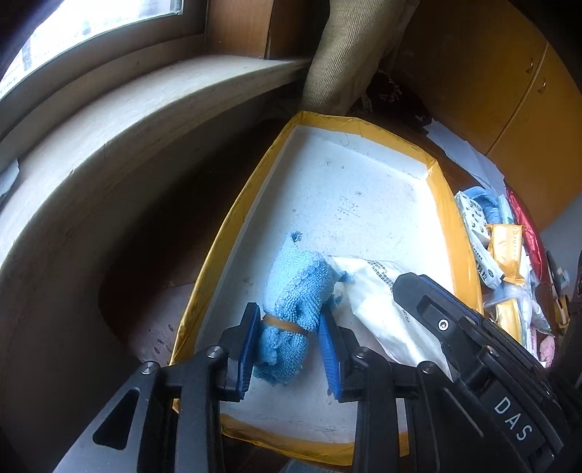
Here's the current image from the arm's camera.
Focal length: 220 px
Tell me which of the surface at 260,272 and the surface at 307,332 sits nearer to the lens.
surface at 307,332
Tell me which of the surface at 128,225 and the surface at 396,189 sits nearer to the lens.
surface at 128,225
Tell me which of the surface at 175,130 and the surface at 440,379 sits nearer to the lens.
surface at 440,379
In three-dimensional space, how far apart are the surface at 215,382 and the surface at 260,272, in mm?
99
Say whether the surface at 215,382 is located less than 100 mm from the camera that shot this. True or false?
True
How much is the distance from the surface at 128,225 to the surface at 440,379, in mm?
220
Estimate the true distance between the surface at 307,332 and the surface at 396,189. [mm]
212
